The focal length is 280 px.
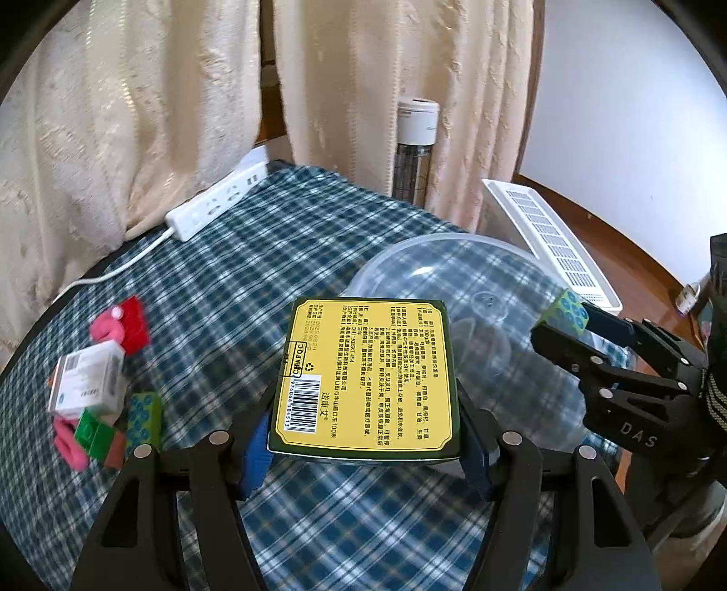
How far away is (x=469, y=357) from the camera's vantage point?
0.703 feet

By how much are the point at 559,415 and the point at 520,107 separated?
4.341 feet

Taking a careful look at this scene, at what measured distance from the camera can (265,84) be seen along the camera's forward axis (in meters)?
0.365

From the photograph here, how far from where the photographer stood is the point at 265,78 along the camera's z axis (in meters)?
0.358

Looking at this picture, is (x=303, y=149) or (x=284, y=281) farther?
(x=303, y=149)

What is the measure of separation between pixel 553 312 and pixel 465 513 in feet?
0.471

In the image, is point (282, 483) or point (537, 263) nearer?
point (282, 483)

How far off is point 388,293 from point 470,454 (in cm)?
19.0

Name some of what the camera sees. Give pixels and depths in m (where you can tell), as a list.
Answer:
- white box [89, 380]
- white power strip [216, 200]: 0.347 m
- yellow label [370, 373]: 0.096 m
- dotted block [568, 314]: 0.153 m
- clear plastic bowl [459, 255]

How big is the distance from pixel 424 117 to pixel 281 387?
58.6 centimetres

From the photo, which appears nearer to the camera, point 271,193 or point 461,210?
point 271,193

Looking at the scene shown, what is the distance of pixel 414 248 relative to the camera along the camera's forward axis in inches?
10.13

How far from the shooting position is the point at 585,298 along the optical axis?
0.432 meters

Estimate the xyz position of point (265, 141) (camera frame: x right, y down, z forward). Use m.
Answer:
(-0.196, -0.329, 0.457)

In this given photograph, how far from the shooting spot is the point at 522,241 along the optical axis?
557 millimetres

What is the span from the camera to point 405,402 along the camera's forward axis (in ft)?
0.294

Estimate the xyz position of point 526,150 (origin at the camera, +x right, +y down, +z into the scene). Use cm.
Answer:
(137.5, -133.5, 180.6)

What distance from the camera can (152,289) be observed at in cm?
26.6
